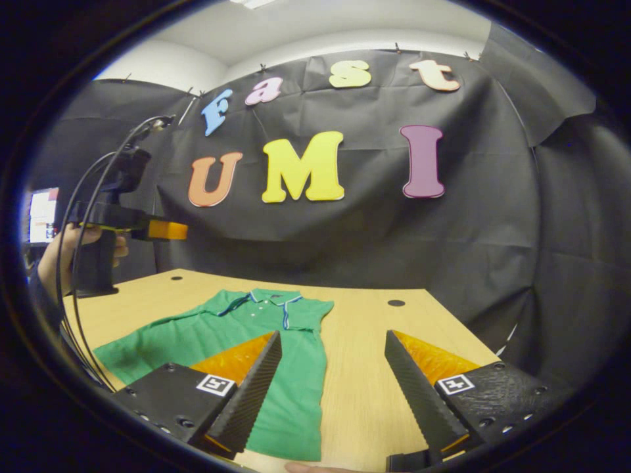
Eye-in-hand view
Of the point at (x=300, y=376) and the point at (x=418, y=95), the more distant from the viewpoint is the point at (x=418, y=95).
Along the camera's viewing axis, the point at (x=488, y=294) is 50.4 centimeters out.
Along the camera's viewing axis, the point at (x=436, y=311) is 49.0 centimeters out.
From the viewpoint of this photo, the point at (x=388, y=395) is 21.7 centimeters away.
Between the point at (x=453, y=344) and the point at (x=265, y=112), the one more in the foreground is the point at (x=453, y=344).
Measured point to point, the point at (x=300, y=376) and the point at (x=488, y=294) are 65.0 centimeters apart.
